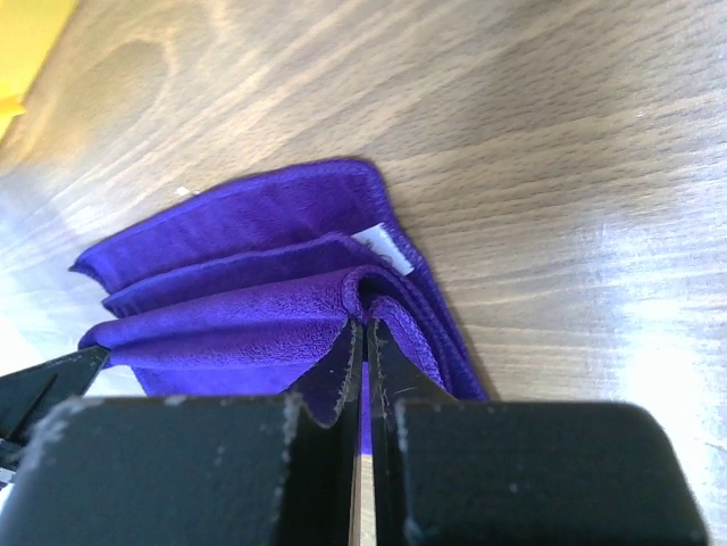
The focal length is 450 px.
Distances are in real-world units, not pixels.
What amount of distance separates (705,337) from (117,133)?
0.278 metres

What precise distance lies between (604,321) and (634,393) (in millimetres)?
34

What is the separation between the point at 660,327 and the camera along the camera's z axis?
5.61 inches

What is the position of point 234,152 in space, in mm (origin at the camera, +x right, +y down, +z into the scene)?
(-63, -52, 194)

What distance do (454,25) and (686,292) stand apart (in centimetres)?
10.5

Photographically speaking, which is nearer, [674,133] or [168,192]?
[674,133]

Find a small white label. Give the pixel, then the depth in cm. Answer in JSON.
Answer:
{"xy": [381, 248], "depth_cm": 18.8}

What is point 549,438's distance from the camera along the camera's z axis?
0.124 ft

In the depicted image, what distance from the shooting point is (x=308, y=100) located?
16.0 centimetres

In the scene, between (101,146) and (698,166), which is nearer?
(698,166)

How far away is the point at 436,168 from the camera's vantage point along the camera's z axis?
15.2cm

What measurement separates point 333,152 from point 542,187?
0.254ft

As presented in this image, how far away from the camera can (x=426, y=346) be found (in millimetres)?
191

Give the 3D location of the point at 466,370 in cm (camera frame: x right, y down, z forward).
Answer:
(4.0, 4.4, 18.9)

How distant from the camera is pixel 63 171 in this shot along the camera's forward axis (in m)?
0.289

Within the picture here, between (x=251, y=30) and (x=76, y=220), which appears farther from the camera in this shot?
(x=76, y=220)

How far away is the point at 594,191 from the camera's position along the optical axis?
0.422ft

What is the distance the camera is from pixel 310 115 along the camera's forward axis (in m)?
0.163
